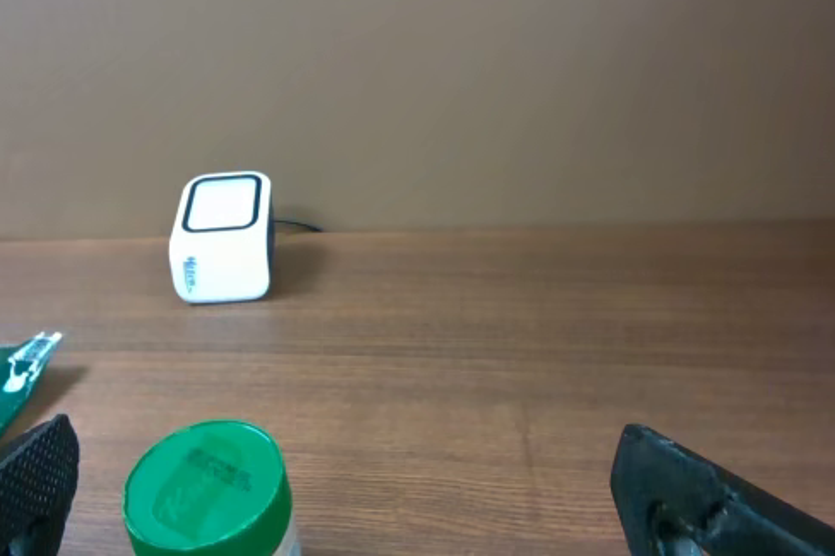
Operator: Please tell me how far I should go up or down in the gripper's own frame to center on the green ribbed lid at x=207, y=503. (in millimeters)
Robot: Go 106 millimeters down.
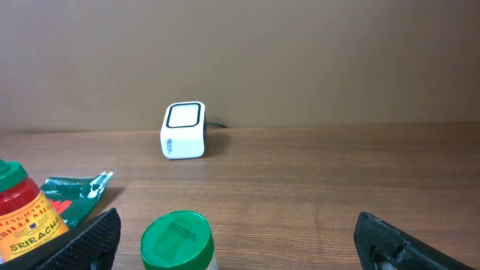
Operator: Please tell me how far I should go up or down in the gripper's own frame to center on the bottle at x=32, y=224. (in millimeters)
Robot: Go 100 millimeters down.
